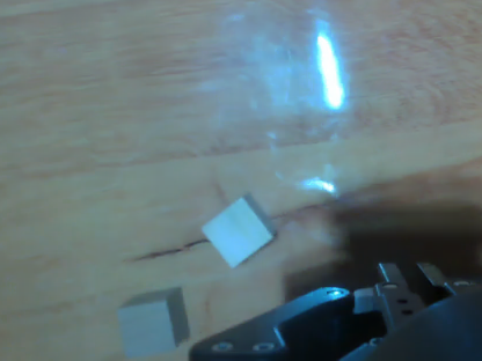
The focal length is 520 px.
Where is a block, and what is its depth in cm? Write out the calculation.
Position in the image: (152, 315)
Edges: (121, 329), (185, 316)
Size in the image = sqrt((185 - 121)**2 + (329 - 316)**2) = 65 px
Actual size ~ 3.8 cm
Depth = focal length * actual size / size in the image = 520 * 3.8 / 65 = 30.4 cm
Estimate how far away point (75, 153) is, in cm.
33.0
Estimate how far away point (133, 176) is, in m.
0.330
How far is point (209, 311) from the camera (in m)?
0.333
